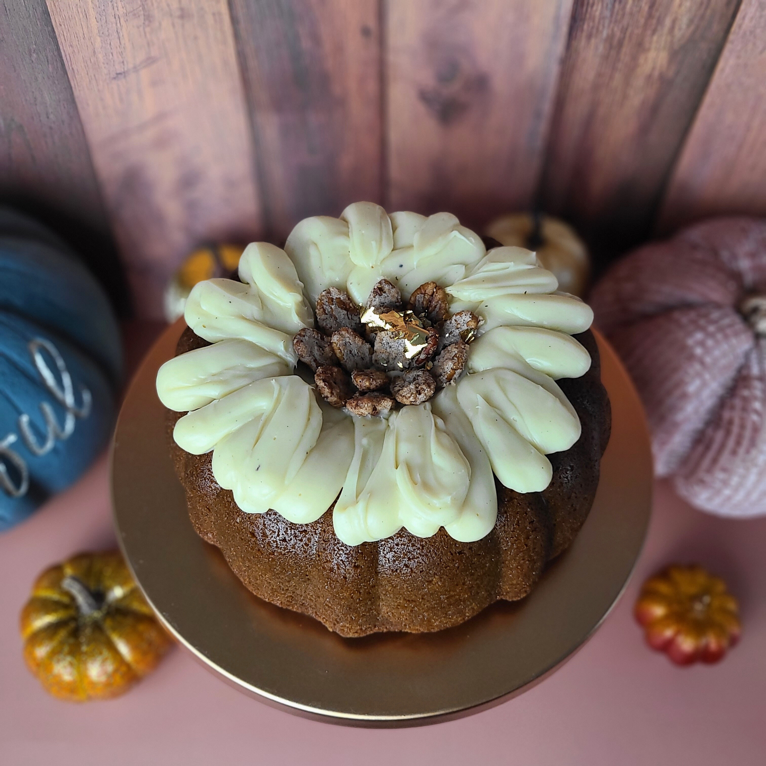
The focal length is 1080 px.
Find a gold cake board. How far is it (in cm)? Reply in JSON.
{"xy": [372, 660], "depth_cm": 56.6}
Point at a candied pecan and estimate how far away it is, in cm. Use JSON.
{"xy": [370, 404], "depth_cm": 53.9}
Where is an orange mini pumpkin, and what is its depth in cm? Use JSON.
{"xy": [89, 628], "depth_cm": 68.8}
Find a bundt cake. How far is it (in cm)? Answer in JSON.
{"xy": [387, 421], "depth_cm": 54.8}
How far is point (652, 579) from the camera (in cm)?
74.5
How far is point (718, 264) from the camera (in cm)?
75.0
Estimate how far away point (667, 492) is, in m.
0.808
